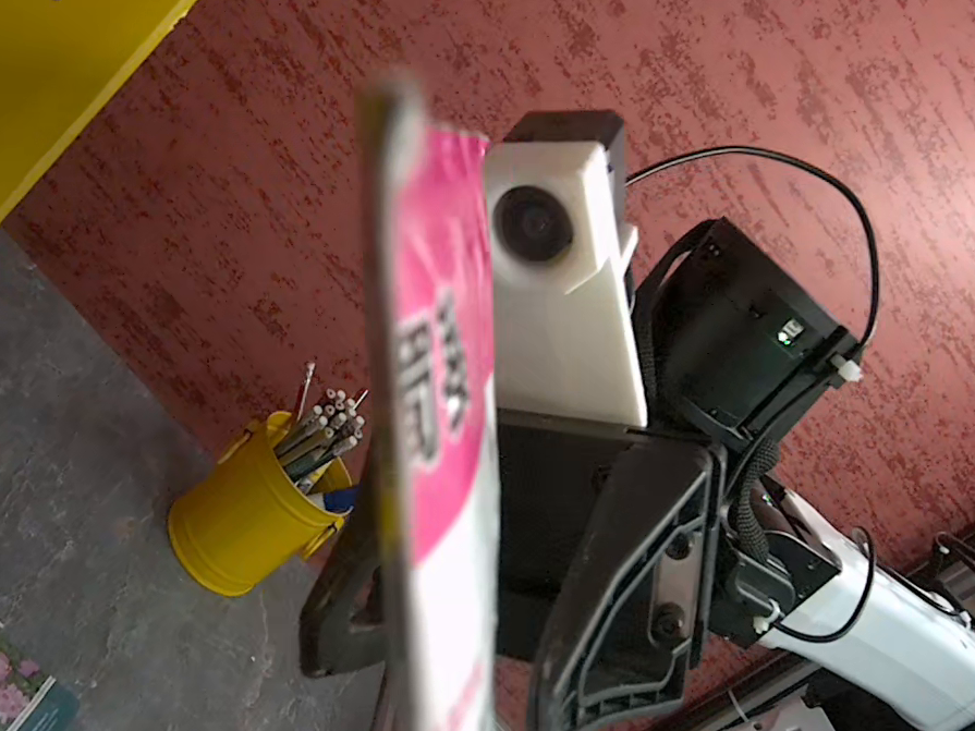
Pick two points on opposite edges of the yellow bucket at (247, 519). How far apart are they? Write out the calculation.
Actual span ≈ 8.8 cm
Edge pixels: (219, 461), (280, 564)
Span in pixels = √((280 - 219)² + (564 - 461)²) = 120 px
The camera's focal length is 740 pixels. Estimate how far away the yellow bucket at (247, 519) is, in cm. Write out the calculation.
Depth = focal length × actual span / span in pixels = 740 × 8.8 / 120 = 54.3 cm
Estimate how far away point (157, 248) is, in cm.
69.0
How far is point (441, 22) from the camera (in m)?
0.616
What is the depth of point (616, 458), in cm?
20.6
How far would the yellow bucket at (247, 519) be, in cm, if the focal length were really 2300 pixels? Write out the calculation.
Depth = focal length × actual span / span in pixels = 2300 × 8.8 / 120 = 168.7 cm
